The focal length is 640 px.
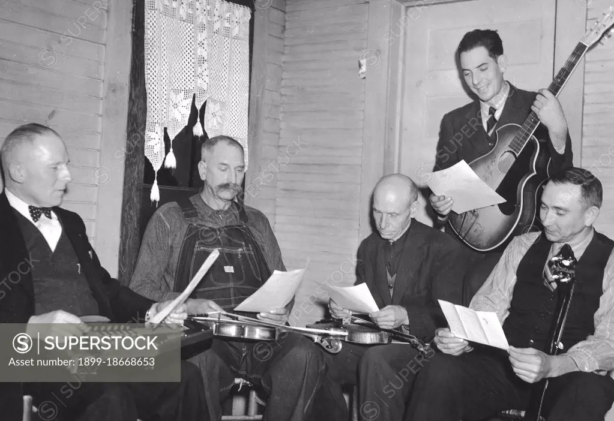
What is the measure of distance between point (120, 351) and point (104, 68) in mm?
1759

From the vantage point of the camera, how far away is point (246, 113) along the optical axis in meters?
4.33

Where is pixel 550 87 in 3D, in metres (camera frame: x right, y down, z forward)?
(1.30, -0.66, 3.43)

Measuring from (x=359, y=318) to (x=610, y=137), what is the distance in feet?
5.76

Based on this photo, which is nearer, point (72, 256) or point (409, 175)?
point (72, 256)

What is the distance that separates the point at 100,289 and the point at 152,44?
63.7 inches

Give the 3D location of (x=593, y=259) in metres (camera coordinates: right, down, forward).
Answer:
(1.23, 0.21, 2.75)

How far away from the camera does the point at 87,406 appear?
241cm

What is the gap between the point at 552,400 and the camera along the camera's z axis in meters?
2.53

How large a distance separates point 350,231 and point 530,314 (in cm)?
174

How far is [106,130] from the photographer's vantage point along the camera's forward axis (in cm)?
355

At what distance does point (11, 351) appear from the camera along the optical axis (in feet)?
7.70

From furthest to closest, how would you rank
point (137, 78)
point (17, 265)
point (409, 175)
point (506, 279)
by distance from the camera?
point (409, 175) > point (137, 78) > point (506, 279) > point (17, 265)

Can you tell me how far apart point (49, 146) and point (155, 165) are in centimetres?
120

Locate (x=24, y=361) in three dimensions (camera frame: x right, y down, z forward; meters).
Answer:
(-1.05, 0.56, 2.39)

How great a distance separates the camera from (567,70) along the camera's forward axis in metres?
3.38

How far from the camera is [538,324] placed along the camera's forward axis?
2.85 m

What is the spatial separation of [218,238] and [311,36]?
1985 millimetres

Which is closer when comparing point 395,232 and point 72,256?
point 72,256

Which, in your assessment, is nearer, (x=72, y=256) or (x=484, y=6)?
(x=72, y=256)

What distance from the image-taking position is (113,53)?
356cm

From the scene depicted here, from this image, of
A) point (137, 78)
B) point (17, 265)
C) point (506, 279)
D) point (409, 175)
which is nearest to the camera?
point (17, 265)

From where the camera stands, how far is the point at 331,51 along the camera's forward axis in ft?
15.0
